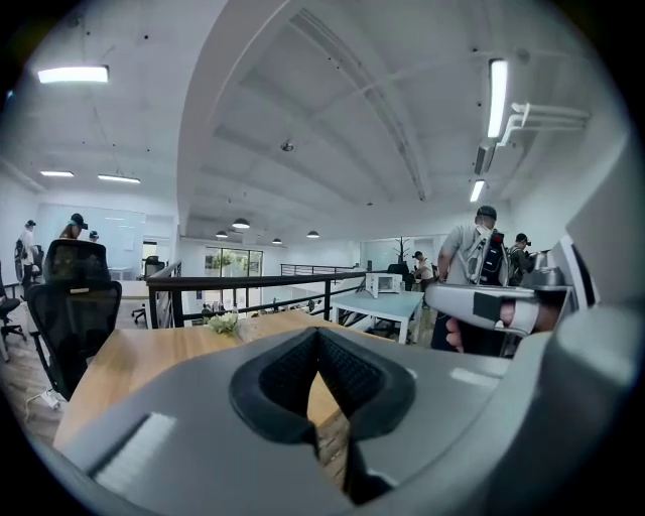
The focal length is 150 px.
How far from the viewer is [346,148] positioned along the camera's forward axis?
2.934m

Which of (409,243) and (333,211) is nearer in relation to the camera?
(409,243)

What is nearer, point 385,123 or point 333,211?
point 385,123

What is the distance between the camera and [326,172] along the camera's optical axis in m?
3.922

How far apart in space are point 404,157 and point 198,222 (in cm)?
740.0

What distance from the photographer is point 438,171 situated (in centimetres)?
314.4

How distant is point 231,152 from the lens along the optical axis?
2.859m

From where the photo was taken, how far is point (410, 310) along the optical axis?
123.7cm

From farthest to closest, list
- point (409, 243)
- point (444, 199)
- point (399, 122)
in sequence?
point (409, 243) > point (444, 199) > point (399, 122)

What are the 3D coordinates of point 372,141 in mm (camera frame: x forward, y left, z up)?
(2625, -1068, 2373)

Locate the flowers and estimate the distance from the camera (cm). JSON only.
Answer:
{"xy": [225, 324], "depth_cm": 71.5}

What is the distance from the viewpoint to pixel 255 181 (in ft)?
13.629

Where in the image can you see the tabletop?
(130, 363)

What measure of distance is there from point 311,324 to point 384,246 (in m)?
5.628

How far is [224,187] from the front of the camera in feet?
13.269

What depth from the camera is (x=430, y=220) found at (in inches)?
181.50

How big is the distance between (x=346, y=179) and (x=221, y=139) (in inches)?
133.88

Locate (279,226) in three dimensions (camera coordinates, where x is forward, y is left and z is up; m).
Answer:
(6.884, 1.919, 1.385)

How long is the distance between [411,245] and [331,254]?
3.341 metres
